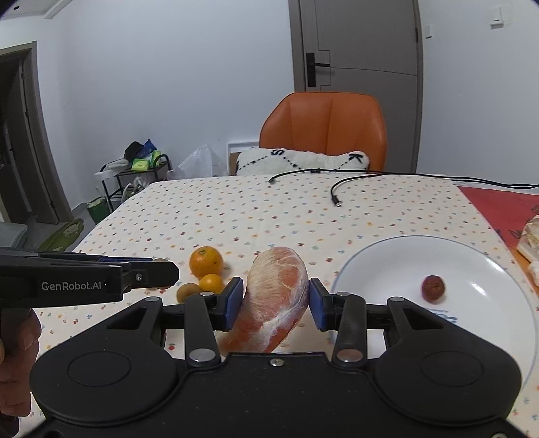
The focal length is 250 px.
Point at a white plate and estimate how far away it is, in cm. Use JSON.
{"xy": [483, 300], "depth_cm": 18.3}
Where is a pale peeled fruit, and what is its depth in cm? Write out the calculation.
Position in the image: (276, 300)
Opposite edges: (244, 296), (299, 321)
Apparent size = sqrt((299 - 244)**2 + (321 - 296)**2) = 60 px
Physical size ~ 3.1 cm
Depth = focal length * physical size / apparent size = 250 * 3.1 / 60 = 12.9 cm
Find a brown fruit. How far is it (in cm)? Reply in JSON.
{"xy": [433, 288], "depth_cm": 20.2}
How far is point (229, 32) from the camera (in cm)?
130.9
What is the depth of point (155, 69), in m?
1.461
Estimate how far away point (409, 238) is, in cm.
24.8
